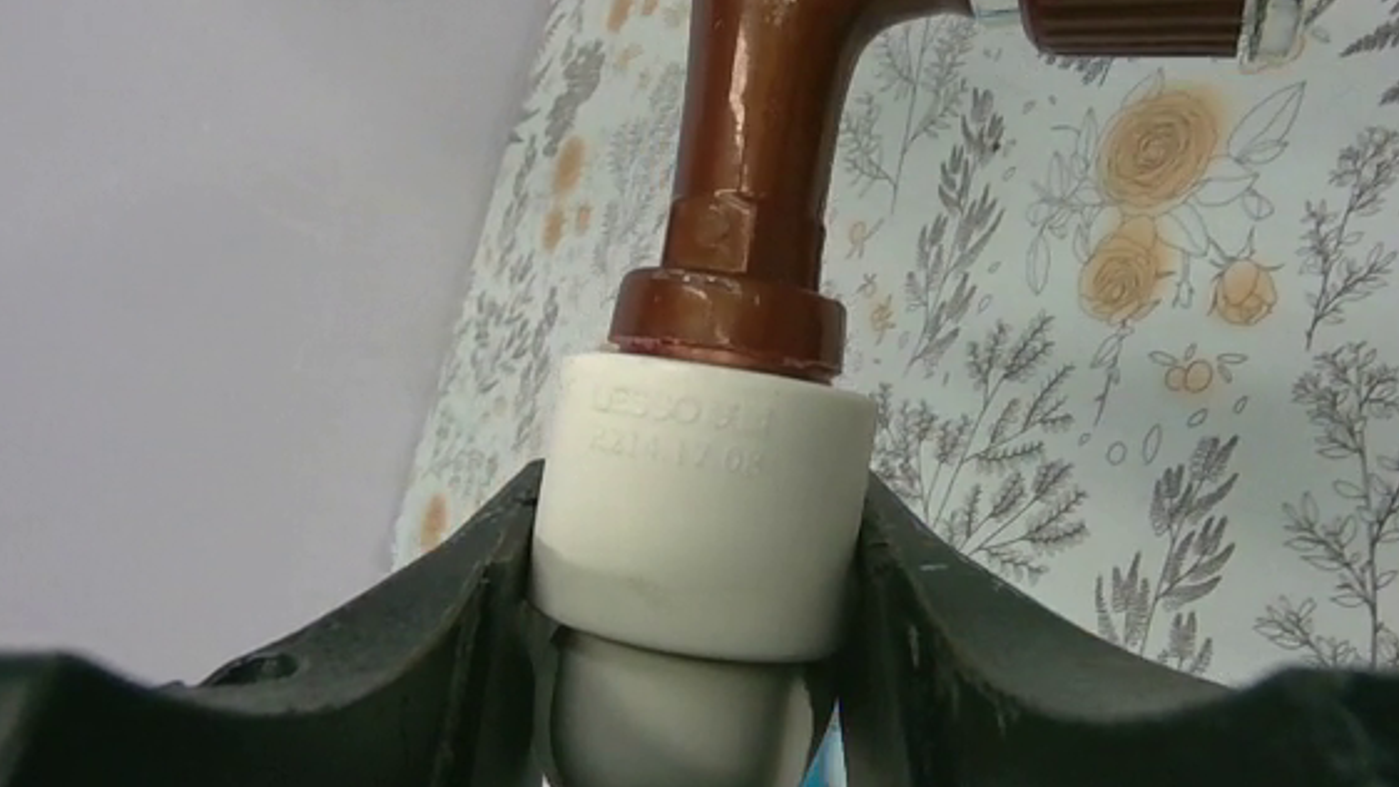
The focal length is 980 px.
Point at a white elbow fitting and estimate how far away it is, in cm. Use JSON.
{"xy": [703, 491], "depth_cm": 9.7}
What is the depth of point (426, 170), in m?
0.707
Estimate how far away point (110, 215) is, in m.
0.602
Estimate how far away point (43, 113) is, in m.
0.576
